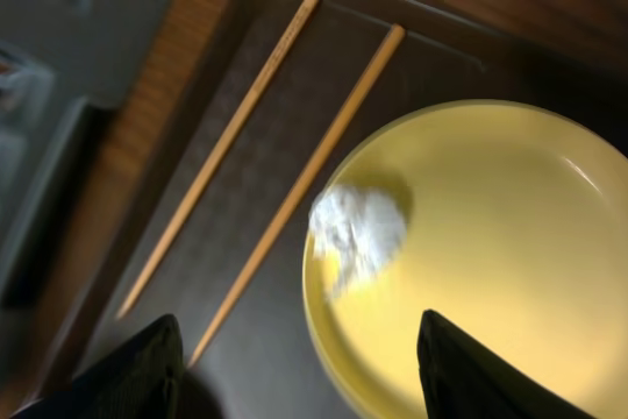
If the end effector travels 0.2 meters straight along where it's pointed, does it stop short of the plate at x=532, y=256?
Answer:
no
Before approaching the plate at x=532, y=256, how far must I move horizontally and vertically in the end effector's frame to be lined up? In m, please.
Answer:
It's 0.135 meters right and 0.042 meters down.
